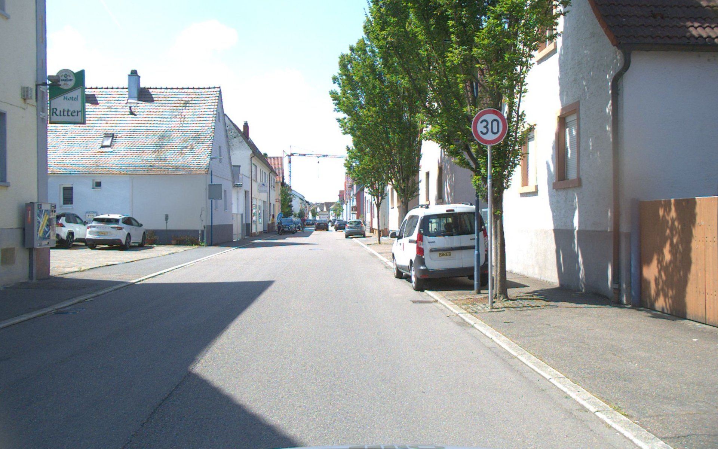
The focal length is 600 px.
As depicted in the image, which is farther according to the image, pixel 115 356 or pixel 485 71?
pixel 485 71

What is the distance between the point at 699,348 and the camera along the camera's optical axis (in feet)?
22.3

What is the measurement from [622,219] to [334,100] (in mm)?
15917

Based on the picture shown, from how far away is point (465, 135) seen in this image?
432 inches

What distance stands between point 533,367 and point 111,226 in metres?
26.2

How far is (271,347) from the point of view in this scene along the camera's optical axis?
288 inches

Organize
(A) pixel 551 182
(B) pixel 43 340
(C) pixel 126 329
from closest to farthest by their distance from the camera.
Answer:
(B) pixel 43 340
(C) pixel 126 329
(A) pixel 551 182

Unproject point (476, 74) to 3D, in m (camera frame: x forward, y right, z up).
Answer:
(11.77, 2.18, 2.71)

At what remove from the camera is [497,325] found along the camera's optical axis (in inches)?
335

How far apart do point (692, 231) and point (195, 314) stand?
25.3ft

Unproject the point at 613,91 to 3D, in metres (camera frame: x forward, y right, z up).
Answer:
(10.61, 4.37, 2.17)

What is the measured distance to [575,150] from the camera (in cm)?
1257

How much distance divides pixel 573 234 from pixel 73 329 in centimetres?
924

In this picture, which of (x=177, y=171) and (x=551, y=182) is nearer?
(x=551, y=182)

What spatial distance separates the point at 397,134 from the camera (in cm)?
2205

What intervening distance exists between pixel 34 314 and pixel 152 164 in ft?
84.0

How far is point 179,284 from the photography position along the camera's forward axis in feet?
48.3

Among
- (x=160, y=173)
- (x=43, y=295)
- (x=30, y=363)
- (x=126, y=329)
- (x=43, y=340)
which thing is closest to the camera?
(x=30, y=363)

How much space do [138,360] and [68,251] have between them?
74.7 ft

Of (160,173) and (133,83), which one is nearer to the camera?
(160,173)

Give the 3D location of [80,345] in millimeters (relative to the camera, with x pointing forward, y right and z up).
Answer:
(7601, -3575, -1499)

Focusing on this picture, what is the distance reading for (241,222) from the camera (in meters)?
46.6

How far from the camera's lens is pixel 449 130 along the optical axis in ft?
37.3
